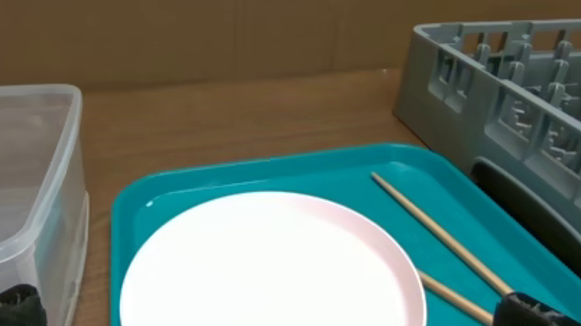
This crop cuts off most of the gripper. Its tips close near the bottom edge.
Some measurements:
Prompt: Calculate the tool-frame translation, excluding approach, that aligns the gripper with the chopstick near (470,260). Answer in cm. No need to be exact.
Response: Go 15 centimeters to the right and 15 centimeters down.

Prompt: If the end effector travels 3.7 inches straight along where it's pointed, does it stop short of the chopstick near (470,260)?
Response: yes

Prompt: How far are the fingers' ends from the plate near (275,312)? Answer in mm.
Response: That's about 213 millimeters.

